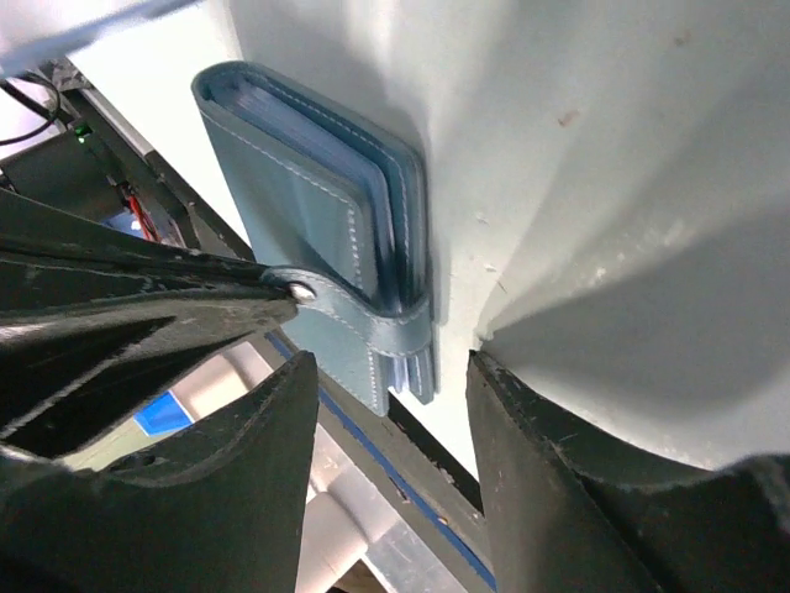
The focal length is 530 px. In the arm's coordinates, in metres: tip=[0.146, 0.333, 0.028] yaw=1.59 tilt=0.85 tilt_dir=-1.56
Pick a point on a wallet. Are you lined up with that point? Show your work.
Wallet: pixel (326, 182)
Where the gripper would land if lowered straight down: (400, 353)
Gap right in the picture: about -0.020 m
Gap up in the picture: about 0.051 m
Picture right, in the arm's axes = (cos(yaw), sin(yaw)) = (cos(1.59), sin(1.59)) = (-0.019, 1.000)
Picture up, in the arm's axes = (-sin(yaw), cos(yaw)) = (-1.000, -0.019)
Move = gap right * picture right + gap up * picture up = -0.020 * (-0.019, 1.000) + 0.051 * (-1.000, -0.019) = (-0.051, -0.021) m
New position = tip + move = (0.146, 0.333) + (-0.051, -0.021) = (0.095, 0.312) m
Distance to move = sqrt((-0.051)^2 + (-0.021)^2) = 0.055 m
Lined up (within 0.02 m)? 0.055 >= 0.02, so no
